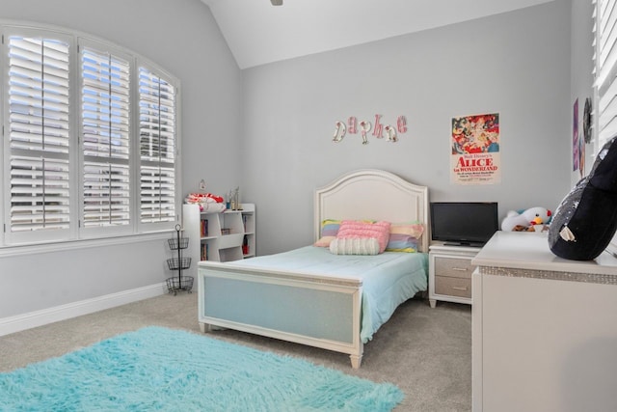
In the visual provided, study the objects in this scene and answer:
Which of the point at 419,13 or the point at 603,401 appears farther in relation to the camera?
the point at 419,13

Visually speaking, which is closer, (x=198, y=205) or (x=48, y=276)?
(x=48, y=276)

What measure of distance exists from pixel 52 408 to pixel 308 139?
379 centimetres

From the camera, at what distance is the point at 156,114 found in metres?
4.19

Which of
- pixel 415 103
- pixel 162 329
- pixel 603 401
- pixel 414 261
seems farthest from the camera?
pixel 415 103

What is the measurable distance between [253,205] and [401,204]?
2.04 meters

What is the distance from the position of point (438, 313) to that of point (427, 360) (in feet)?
3.76

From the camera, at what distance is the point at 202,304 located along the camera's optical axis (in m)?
3.06

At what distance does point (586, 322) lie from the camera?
1262 mm

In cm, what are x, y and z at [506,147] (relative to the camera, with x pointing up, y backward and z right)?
(58, -383, 196)

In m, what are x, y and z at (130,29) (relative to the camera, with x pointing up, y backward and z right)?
(1.79, -3.93, -1.80)

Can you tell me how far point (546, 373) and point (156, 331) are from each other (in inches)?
104

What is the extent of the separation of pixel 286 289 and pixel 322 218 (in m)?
2.14

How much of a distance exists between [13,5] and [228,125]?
2537mm

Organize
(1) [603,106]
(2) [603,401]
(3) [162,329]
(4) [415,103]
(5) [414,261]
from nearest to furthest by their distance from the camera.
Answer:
(2) [603,401]
(1) [603,106]
(3) [162,329]
(5) [414,261]
(4) [415,103]

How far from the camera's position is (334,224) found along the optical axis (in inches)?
178

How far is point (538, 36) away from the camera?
12.0ft

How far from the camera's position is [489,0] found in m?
3.78

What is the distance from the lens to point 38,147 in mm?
3184

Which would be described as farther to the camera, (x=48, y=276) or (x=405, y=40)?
(x=405, y=40)

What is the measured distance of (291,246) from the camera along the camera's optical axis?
5117 millimetres

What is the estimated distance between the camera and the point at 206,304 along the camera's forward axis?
9.97 feet

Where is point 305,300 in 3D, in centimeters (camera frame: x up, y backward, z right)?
(-63, -259, -2)
